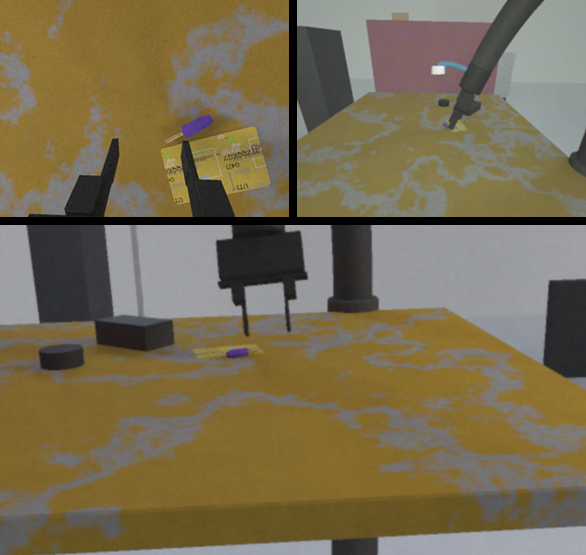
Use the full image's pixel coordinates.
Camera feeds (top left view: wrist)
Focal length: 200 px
pixel (x=180, y=182) → pixel (x=133, y=122) length (meters): 0.07
the plug at (x=192, y=127) depth (from camera) (meters): 0.17
d(the card at (x=220, y=162), the plug at (x=192, y=127)) (meters): 0.04
line length pixel (x=39, y=125) to pixel (x=230, y=85) (meters): 0.19
sensor-to-pixel (x=97, y=1) distance (meters): 0.18
depth reading for pixel (x=180, y=182) (meters): 0.18
pixel (x=133, y=122) depth (meters): 0.19
range to the card at (x=220, y=162) (meters): 0.18
